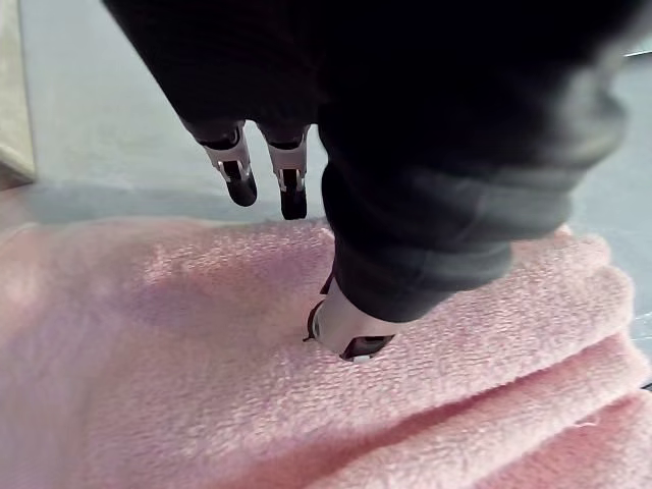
In terms of distance from the camera, does pixel [508, 294] exceed pixel [118, 367]? Yes or no?
=> No.
camera to pixel [116, 337] distance pls
=> About 12.7cm.
How far is pixel [506, 269] from pixel [508, 294]?
=> About 4.7cm.
Pixel [281, 106] to pixel [116, 337], how far?
=> About 11.5cm.
So how far away from us is pixel [314, 349] in this picture?
=> About 10.2cm.
Pixel [506, 269] is how far from the camera?
=> About 6.1cm.
